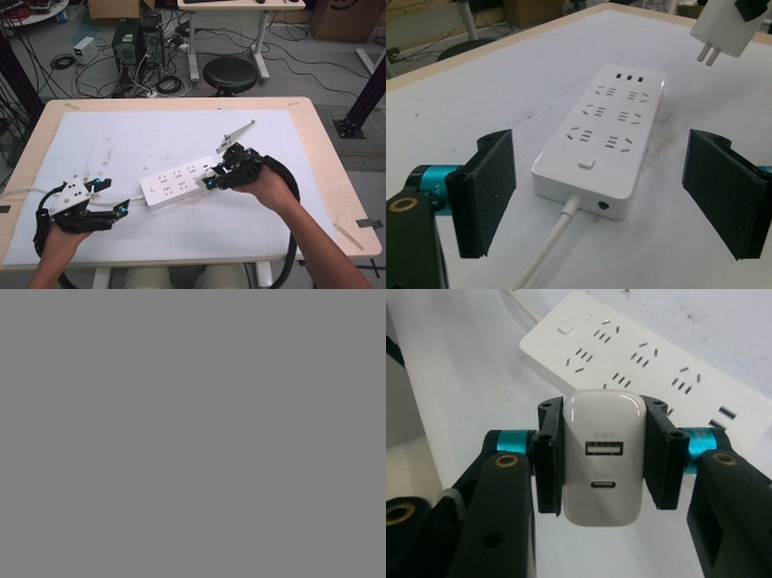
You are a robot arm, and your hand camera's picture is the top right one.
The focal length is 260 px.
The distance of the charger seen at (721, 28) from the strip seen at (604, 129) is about 12.9 cm.
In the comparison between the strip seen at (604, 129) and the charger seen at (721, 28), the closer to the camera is the charger.
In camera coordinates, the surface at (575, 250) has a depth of 19.9 cm.
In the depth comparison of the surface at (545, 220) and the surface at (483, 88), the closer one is the surface at (545, 220).
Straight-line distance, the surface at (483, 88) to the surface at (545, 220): 24.7 cm.
